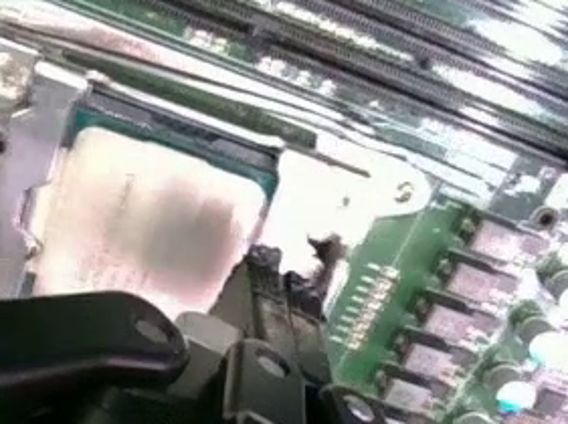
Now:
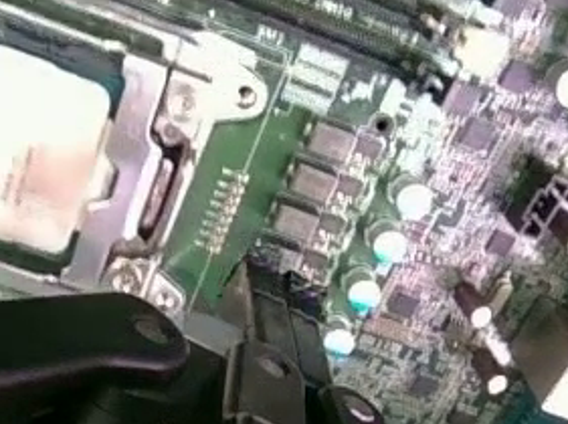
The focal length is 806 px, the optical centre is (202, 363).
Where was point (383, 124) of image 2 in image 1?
[547, 218]
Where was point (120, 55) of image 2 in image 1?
[276, 150]
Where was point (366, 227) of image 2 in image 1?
[519, 322]
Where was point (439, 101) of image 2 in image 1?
out of view
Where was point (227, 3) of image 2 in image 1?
[392, 94]
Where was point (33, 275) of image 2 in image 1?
hidden
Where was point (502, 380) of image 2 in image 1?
out of view
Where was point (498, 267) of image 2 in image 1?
out of view
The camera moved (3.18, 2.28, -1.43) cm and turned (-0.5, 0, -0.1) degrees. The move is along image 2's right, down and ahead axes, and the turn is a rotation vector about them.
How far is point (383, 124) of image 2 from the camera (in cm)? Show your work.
Match in image 1: (547, 218)
Lens distortion: small
With the camera's turn undone = (547, 218) rotated by (0.5, 0, 0.1) degrees = (548, 211)
Parallax in x = 548 - 383 = 165 px
Pixels from centre = 548 - 202 = 346 px
Depth = (focal length * move right - pixels from centre * move ahead) / parallax = (806 * 3.18 - 346 * (-1.43)) / 165 = (2563.08 - (-494.78)) / 165 = 3057.86 / 165 = 18.5 cm
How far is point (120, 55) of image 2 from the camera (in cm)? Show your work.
Match in image 1: (276, 150)
Lens distortion: small
With the camera's turn undone = (276, 150) rotated by (0.5, 0, 0.1) degrees = (277, 143)
Parallax in x = 277 - 120 = 157 px
Pixels from centre = 277 - 202 = 75 px
Depth = (focal length * move right - pixels from centre * move ahead) / parallax = (806 * 3.18 - 75 * (-1.43)) / 157 = (2563.08 - (-107.25)) / 157 = 2670.33 / 157 = 17.0 cm
